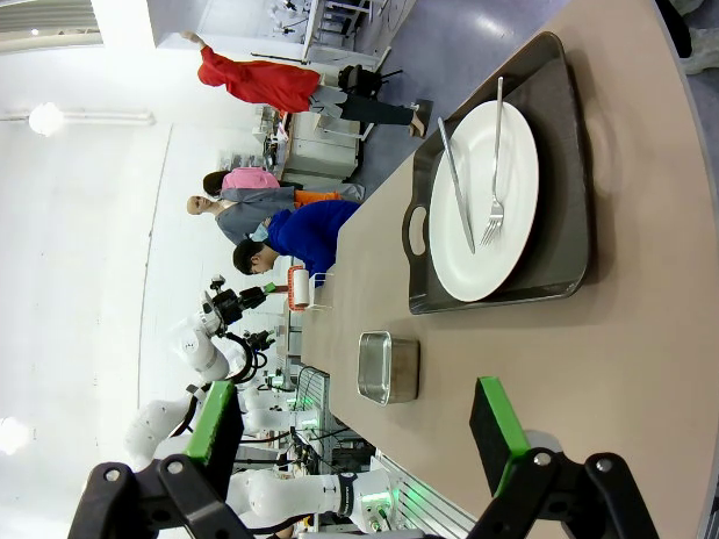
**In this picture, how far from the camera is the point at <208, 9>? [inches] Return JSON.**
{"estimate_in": 170.3}

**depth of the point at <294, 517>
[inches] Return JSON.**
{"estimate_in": 38.7}

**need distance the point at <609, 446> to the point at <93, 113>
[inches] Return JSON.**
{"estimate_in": 231.4}

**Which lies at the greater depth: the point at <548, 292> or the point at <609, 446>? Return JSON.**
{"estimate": "point at <548, 292>"}

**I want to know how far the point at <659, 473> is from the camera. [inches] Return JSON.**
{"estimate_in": 9.3}

